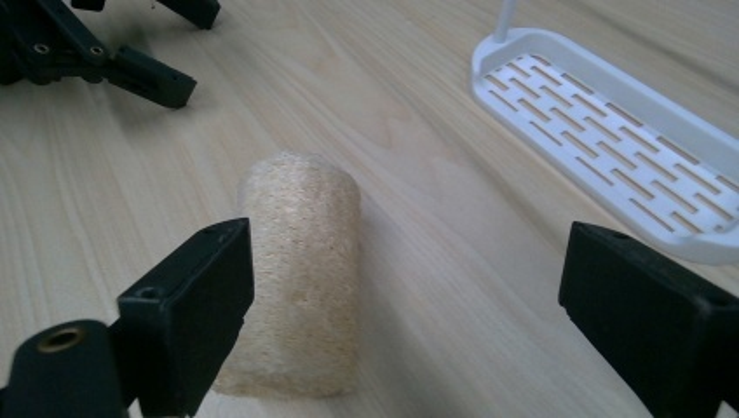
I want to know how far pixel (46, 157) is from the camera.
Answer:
Pixel (46, 157) is at a depth of 22.0 centimetres.
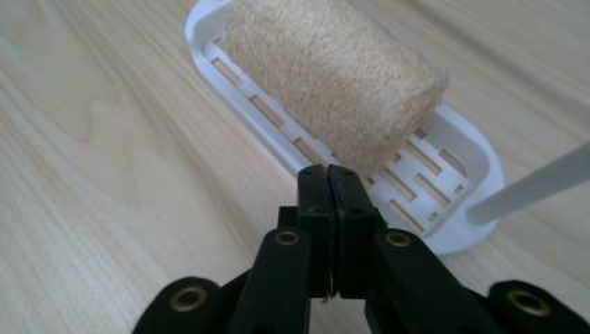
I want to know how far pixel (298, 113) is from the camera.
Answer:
Pixel (298, 113) is at a depth of 11.7 centimetres.
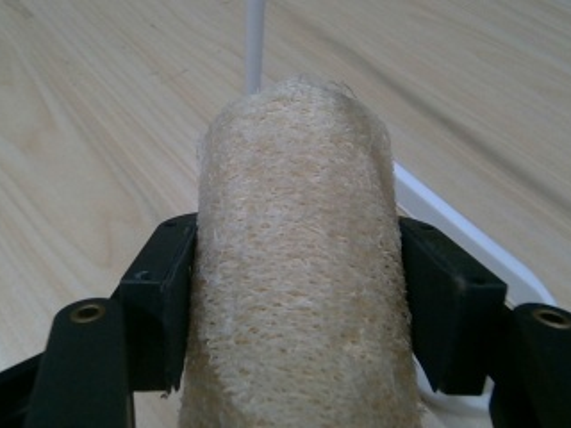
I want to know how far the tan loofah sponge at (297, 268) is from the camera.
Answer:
The tan loofah sponge at (297, 268) is at a depth of 6.1 centimetres.
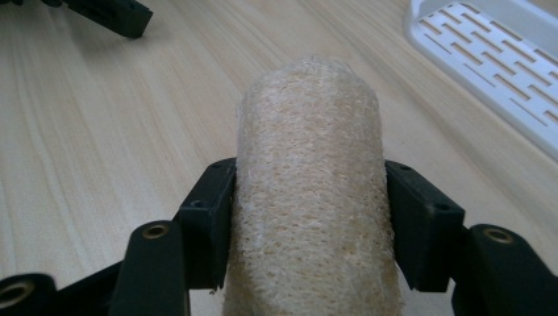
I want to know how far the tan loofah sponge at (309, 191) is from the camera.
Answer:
The tan loofah sponge at (309, 191) is at a depth of 6.2 centimetres.
